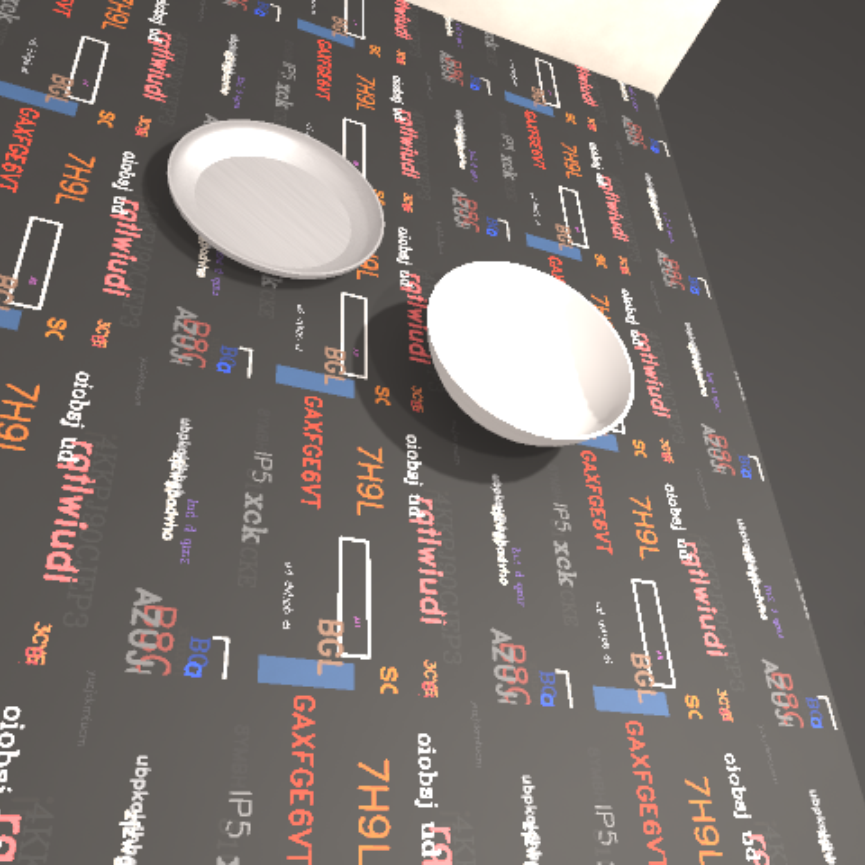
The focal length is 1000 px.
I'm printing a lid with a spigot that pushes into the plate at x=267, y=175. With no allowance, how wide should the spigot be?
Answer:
6.2 inches
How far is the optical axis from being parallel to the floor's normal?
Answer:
43°
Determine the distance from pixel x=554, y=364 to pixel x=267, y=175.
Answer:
10.5 inches
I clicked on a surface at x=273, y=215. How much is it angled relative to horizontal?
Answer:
0°
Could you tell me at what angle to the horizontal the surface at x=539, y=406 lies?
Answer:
2°
